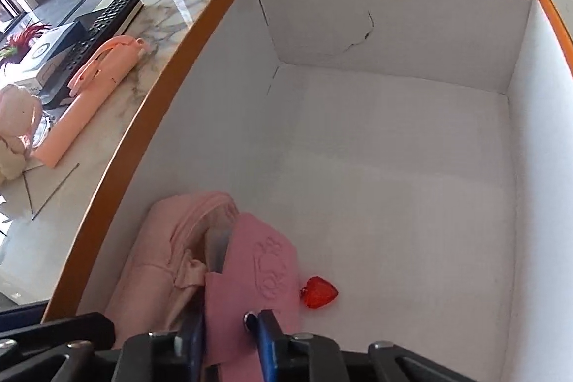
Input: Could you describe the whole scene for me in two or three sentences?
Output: A black gripper reaches into a white-lined box or drawer with orange-brown edges, where soft pink items sit beside a shiny red heart. Most of the box's floor is empty, and there is a crack-like mark on its far wall. Outside it, on the left, a marbled surface holds a peach-coloured object, a black keyboard and other odds and ends.
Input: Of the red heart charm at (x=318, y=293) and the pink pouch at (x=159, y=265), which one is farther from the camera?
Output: The red heart charm.
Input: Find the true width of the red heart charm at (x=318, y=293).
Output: 0.8 in.
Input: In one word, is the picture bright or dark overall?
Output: Bright
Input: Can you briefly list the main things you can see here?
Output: Black gripper, white-lined box, pink items, red heart, peach-coloured object, keyboard
